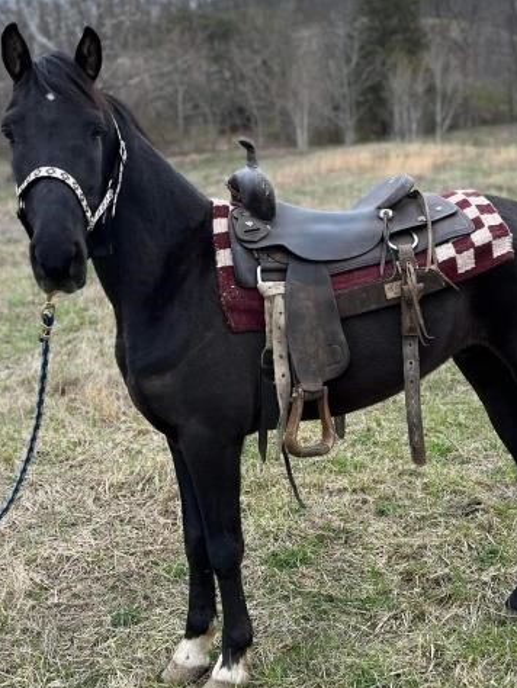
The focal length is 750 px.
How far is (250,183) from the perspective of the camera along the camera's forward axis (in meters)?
2.63

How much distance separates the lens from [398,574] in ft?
11.4

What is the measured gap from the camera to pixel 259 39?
38.9m

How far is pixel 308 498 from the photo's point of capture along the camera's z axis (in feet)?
13.7

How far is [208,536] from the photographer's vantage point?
8.90 feet

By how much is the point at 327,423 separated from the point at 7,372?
4.24 metres

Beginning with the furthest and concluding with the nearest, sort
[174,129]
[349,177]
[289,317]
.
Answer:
[174,129] > [349,177] > [289,317]

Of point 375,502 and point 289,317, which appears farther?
point 375,502

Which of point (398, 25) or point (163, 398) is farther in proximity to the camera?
point (398, 25)

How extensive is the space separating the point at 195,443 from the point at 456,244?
1.17m

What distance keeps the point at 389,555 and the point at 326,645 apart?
0.69 metres

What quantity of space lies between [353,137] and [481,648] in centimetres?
3861

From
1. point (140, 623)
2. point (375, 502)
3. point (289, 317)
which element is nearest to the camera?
point (289, 317)

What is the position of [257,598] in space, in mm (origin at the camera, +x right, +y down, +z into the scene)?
(-1, 1138, 3400)

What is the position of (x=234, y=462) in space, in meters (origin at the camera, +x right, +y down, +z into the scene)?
(-0.08, 0.42, 2.67)

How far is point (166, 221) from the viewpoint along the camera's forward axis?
2.64 metres

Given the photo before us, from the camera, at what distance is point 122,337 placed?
2680mm

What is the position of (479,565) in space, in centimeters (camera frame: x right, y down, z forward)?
(104, 103, 349)

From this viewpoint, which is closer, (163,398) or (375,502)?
(163,398)

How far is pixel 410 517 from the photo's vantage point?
12.8 feet

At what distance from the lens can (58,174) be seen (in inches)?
86.4

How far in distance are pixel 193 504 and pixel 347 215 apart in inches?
49.0

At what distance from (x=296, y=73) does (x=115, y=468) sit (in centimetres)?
3535
